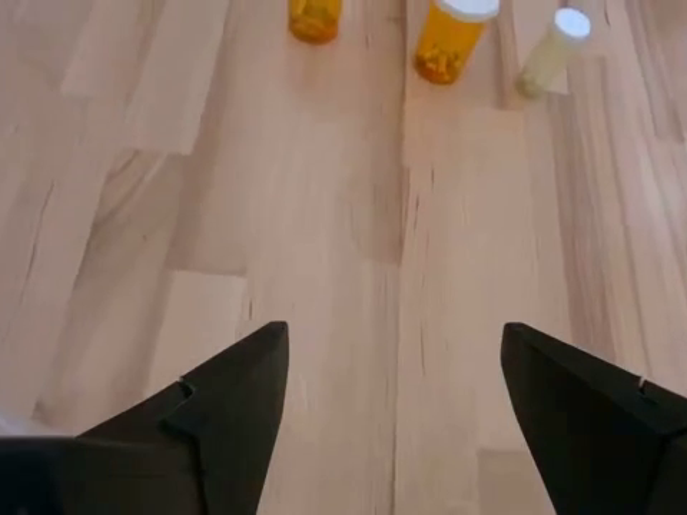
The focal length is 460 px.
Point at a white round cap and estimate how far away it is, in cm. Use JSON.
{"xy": [571, 22], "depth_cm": 31.0}
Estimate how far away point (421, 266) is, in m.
0.29
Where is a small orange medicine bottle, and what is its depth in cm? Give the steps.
Location: (438, 52)
Edge pixels: (424, 28), (476, 44)
Size in the image = √((476 - 424)² + (44 - 28)²) = 54 px
Real size ≈ 3.8 cm
Depth = focal length × real size / size in the image = 460 × 3.8 / 54 = 32.4 cm
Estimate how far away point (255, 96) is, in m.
0.32
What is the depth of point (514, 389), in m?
0.10
